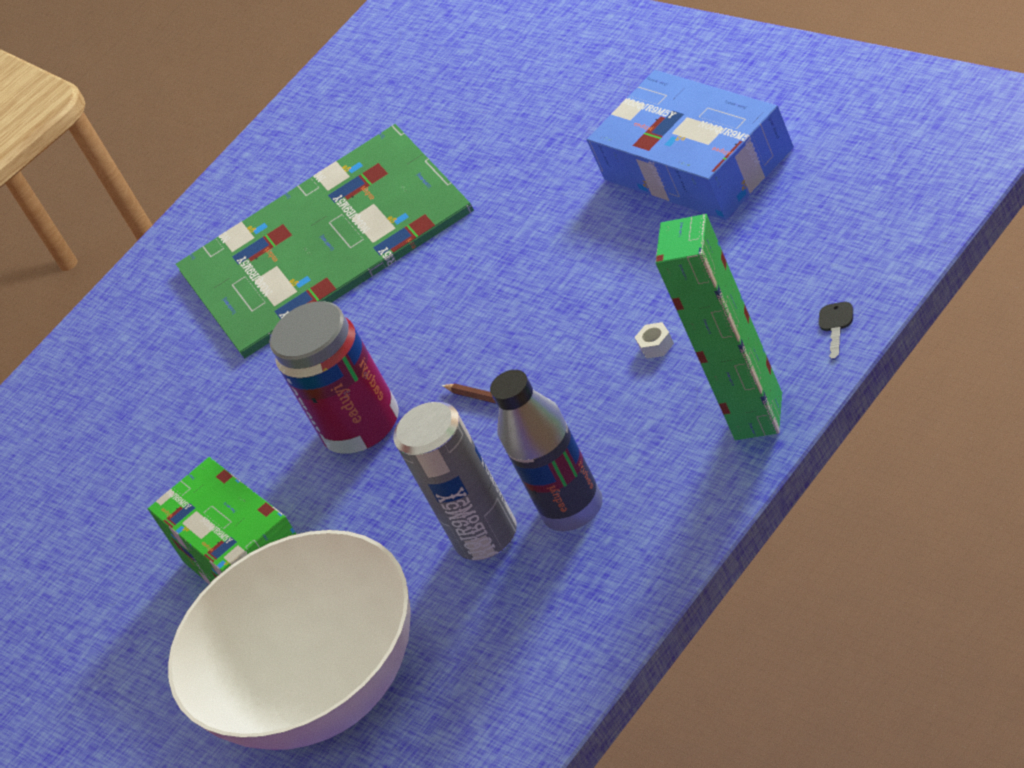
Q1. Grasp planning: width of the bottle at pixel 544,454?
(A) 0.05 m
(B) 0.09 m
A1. A

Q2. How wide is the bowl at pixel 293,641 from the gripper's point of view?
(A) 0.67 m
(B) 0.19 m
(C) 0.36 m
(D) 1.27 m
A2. B

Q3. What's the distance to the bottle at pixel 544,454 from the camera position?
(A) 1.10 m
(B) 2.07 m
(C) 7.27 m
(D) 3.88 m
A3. B

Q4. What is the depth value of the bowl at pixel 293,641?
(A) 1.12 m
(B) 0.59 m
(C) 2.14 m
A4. C

